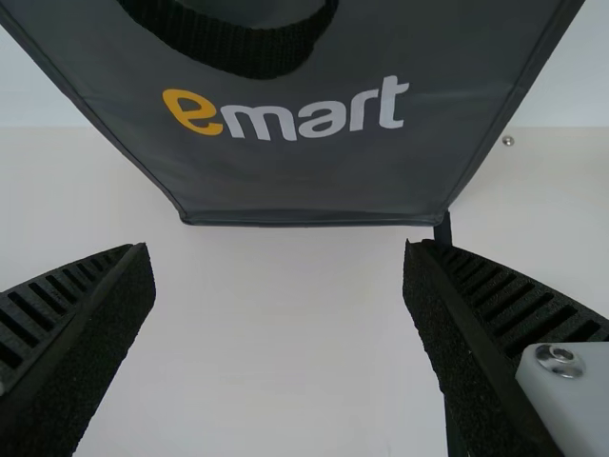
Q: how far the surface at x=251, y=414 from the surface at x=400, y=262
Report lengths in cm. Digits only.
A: 21.3
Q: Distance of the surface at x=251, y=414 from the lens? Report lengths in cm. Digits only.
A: 35.6
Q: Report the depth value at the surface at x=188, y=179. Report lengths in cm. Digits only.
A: 33.5
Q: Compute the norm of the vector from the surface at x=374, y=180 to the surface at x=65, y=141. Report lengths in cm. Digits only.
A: 41.9
